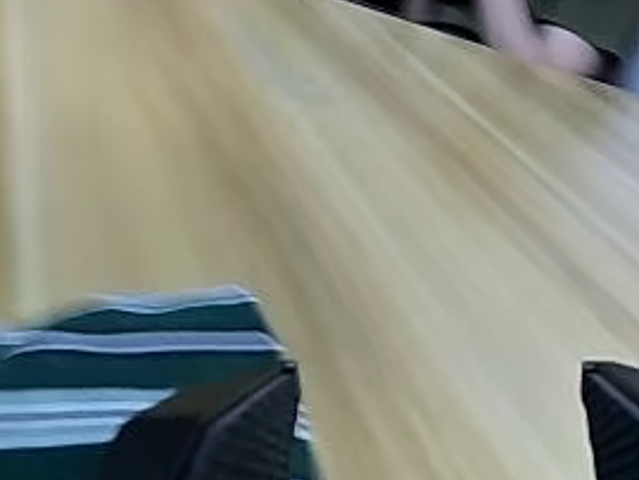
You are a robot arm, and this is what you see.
What distance separates the spot at (290, 253) from the camera? (in inches) Answer: 12.0
Distance of the spot at (300, 307) from the lens? (in inches) Answer: 10.7
Distance of the spot at (452, 241) from the lens? (in inches) Answer: 14.4
